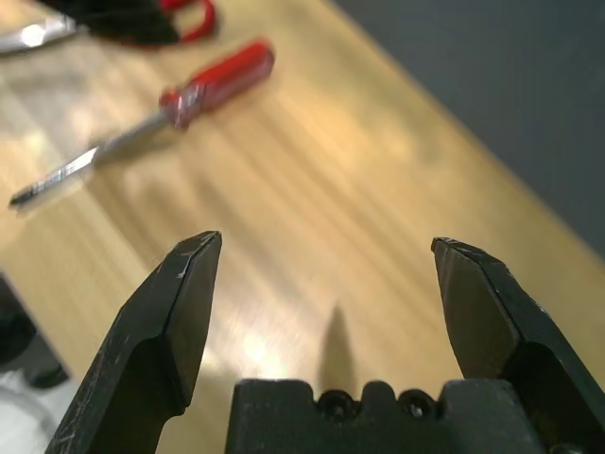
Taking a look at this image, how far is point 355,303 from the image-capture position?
0.210 m

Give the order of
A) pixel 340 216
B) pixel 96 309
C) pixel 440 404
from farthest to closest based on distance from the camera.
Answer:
pixel 340 216 → pixel 96 309 → pixel 440 404

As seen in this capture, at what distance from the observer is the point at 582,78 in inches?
8.09

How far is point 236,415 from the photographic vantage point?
0.060 meters

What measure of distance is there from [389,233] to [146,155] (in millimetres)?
155

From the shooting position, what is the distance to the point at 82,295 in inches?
7.27

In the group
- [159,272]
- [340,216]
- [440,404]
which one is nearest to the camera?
[440,404]

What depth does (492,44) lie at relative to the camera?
0.230 metres

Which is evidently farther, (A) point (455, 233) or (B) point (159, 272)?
(A) point (455, 233)

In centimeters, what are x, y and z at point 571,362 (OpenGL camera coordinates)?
(5.4, -2.7, -7.3)

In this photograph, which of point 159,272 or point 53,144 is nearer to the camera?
point 159,272

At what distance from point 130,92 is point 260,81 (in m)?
0.086

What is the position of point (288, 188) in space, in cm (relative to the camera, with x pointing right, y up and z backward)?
(-0.6, 2.2, -23.4)

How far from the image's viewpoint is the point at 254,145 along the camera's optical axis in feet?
0.796

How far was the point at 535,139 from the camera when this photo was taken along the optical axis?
0.243 metres

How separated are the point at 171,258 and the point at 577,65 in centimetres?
23.4

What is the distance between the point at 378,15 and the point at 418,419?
0.951 ft

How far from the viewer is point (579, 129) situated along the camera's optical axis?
22.0 cm

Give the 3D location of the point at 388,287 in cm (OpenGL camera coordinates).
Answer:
(5.3, -3.6, -21.8)

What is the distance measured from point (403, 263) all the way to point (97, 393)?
0.620 feet

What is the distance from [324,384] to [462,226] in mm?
136

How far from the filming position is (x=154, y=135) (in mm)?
232

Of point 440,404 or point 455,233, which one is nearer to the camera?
point 440,404
